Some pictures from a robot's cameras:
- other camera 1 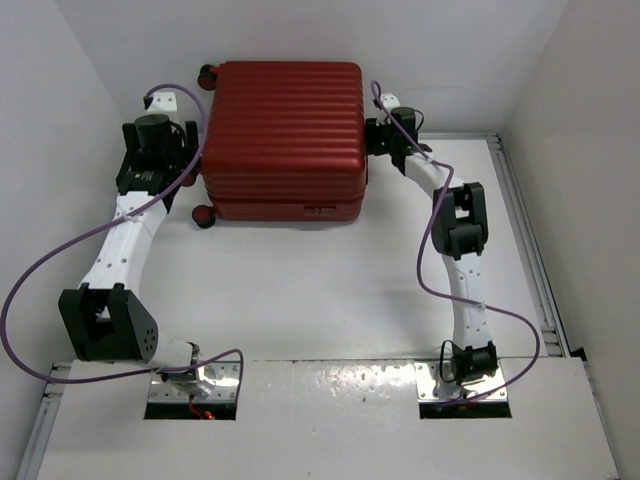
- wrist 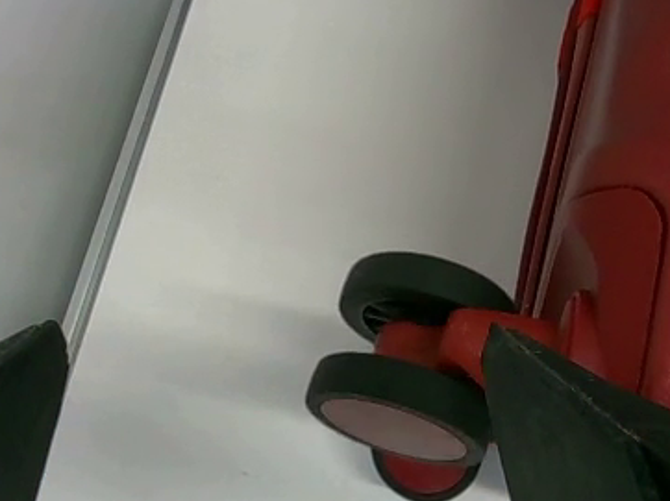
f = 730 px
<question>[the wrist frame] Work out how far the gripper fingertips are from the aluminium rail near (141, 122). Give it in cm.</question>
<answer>39.3</answer>
